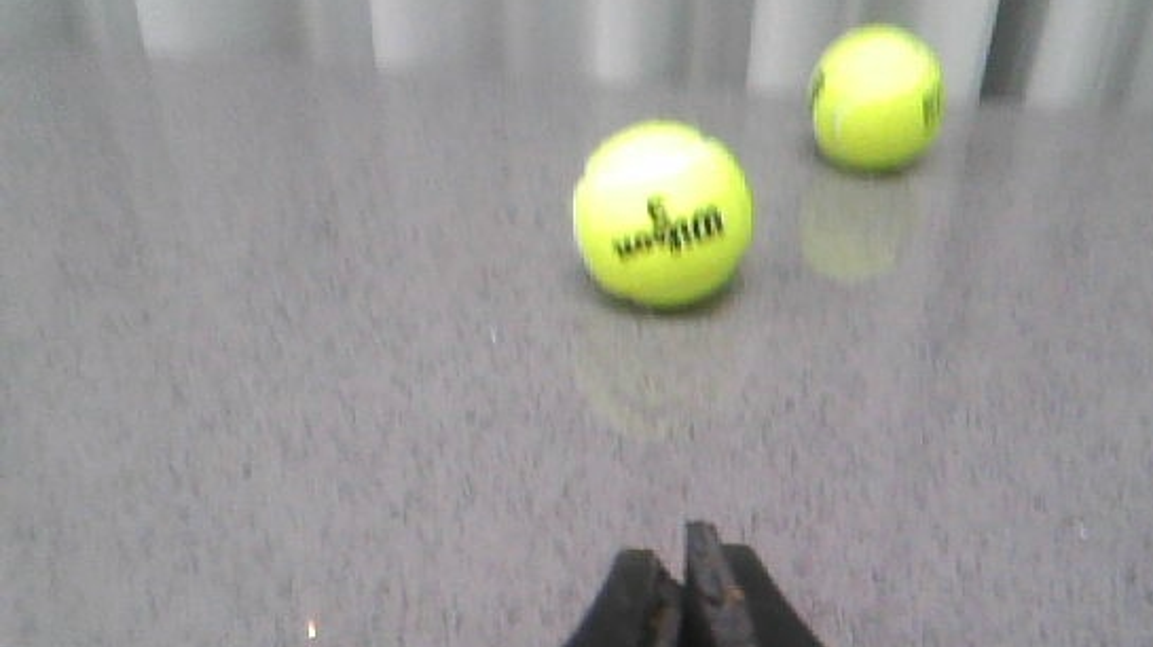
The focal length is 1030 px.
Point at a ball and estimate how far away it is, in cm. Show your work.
Position in the image: (661, 193)
Endpoints: (663, 121), (663, 307)
Size in the image = 307 - 121 = 186 px
Actual size ≈ 6.8 cm
Distance from the camera = focal length * actual size / size in the image = 1030 * 6.8 / 186 = 37.7 cm
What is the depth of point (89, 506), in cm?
29.0
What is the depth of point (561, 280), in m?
0.411
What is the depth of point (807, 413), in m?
0.344
